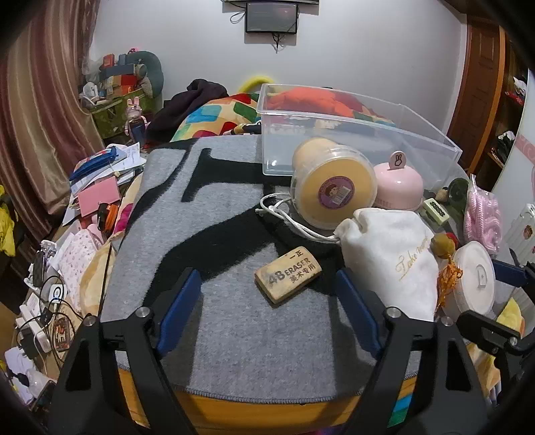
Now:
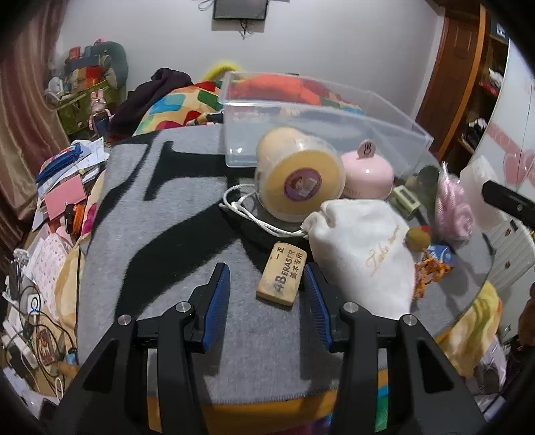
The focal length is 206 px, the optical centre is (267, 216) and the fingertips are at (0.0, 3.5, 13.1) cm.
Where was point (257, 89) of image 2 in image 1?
[292, 101]
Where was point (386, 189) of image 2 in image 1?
[416, 200]
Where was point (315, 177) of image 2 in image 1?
[349, 186]
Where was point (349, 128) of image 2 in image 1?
[382, 142]
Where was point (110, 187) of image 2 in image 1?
[148, 187]
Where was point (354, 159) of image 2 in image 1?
[386, 170]
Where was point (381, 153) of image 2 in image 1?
[411, 165]
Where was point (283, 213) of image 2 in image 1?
[317, 220]
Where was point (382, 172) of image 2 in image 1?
[412, 183]
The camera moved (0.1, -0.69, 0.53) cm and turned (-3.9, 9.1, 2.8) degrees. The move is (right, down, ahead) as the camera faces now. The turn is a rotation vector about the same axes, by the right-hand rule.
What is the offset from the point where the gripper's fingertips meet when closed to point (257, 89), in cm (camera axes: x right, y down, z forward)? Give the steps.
Same point in image 1: (292, 101)
Lens distortion: too large to triangulate
Depth ≈ 27.1 cm
Right of the camera ≈ -1.6 cm
Down from the camera ≈ -19.4 cm
Offset = (right, down, depth) - fingertips = (-1.6, -19.4, 27.1) - (0.0, 3.5, 13.1) = (-1.6, -22.9, 14.0) cm
Between the fingers? no
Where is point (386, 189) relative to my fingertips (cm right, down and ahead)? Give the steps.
Same point in image 1: (416, 200)
Lens distortion: too large to triangulate
Depth ≈ 16.6 cm
Right of the camera ≈ 10.9 cm
Down from the camera ≈ -2.5 cm
Offset = (right, down, depth) - fingertips = (10.9, -2.5, 16.6) - (0.0, 3.5, 13.1) = (10.9, -6.0, 3.5) cm
Between the fingers? no
